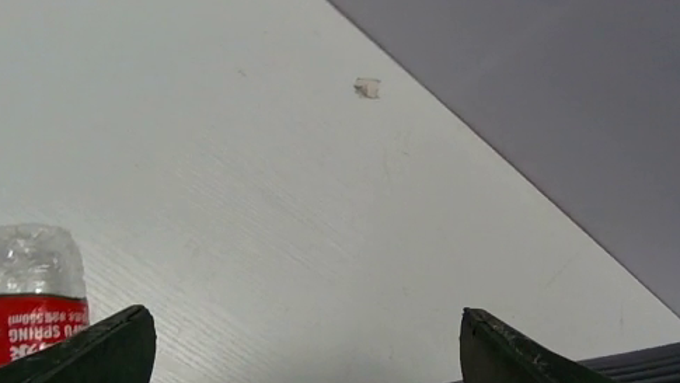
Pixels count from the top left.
- Determine if the end effector, advanced 0.2 meters along its pointing direction, would still be short of the red-labelled bottle at (24,305).
- no
- How distant is the label at (6,328) from the gripper fingertips? No need to be exact. Reply in plain English.
- About 0.20 meters.
- Which way must you shift to be aligned with the red-labelled bottle at (24,305): left or right? Reply in plain English.
- Easy: left.
